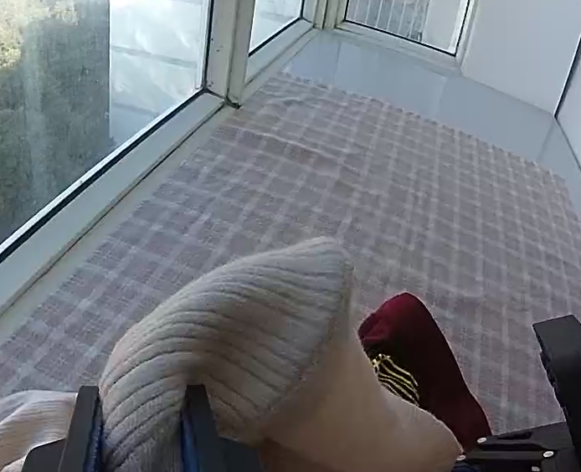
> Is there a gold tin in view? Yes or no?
no
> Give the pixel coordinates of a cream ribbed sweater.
[236, 336]
